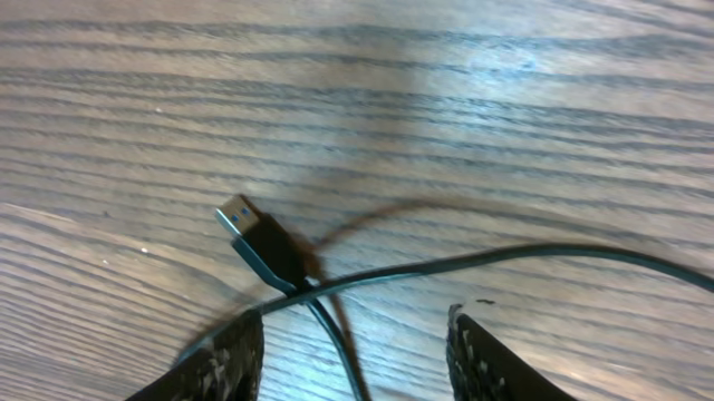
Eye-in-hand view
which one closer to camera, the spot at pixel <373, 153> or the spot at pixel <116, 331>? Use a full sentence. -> Of the spot at pixel <373, 153> and the spot at pixel <116, 331>, the shallower in depth is the spot at pixel <373, 153>.
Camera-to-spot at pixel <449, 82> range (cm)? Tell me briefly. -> The spot at pixel <449, 82> sits 13cm from the camera.
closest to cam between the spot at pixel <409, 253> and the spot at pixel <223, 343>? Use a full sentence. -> For the spot at pixel <409, 253> versus the spot at pixel <223, 343>, closer to the camera is the spot at pixel <223, 343>.
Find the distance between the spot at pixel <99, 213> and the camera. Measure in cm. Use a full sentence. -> The estimated depth of the spot at pixel <99, 213> from the camera is 15cm.
